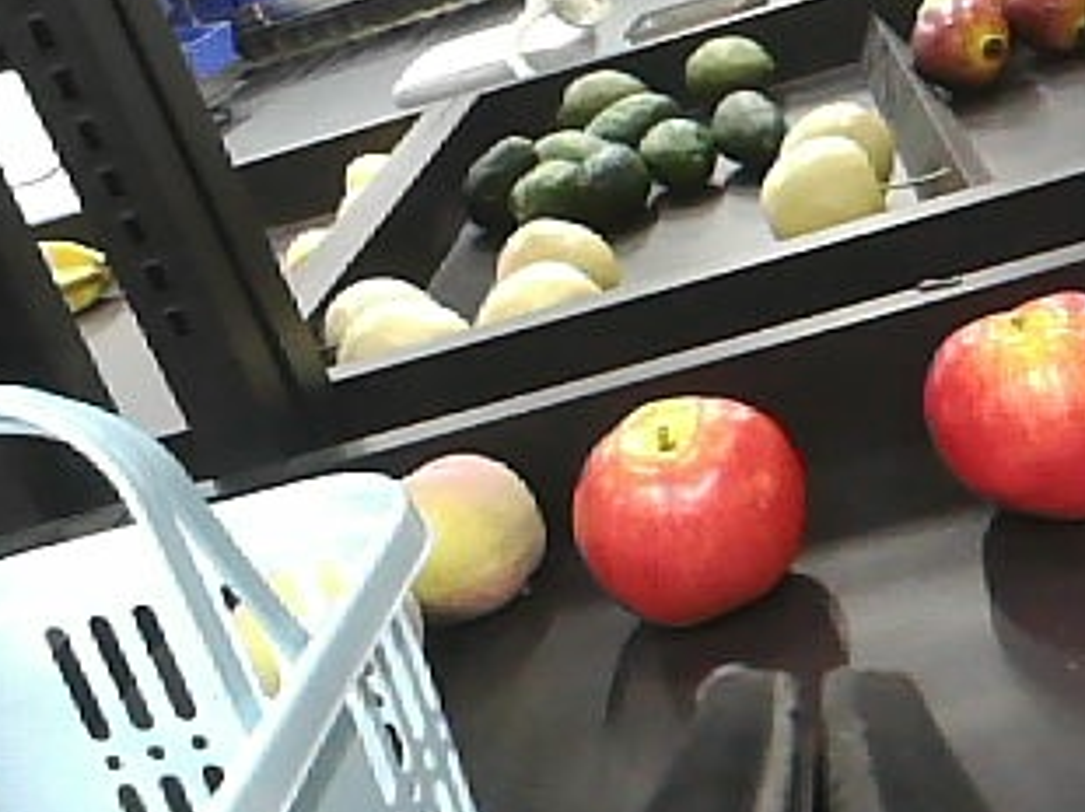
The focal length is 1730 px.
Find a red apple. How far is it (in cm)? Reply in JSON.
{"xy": [1041, 400], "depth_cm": 68.3}
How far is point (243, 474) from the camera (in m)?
0.875
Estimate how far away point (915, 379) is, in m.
0.814
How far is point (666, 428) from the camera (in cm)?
72.3
